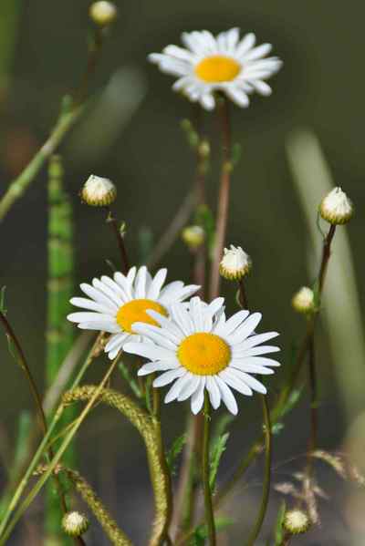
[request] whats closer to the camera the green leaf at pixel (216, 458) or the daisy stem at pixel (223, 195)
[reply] green leaf
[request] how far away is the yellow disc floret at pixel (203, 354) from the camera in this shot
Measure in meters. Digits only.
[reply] 0.413
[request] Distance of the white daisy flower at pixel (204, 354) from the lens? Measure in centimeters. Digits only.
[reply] 41.3
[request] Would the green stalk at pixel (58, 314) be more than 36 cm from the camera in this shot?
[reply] yes
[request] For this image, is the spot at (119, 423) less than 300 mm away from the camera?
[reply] no
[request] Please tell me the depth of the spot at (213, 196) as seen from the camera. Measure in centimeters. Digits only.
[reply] 82.7
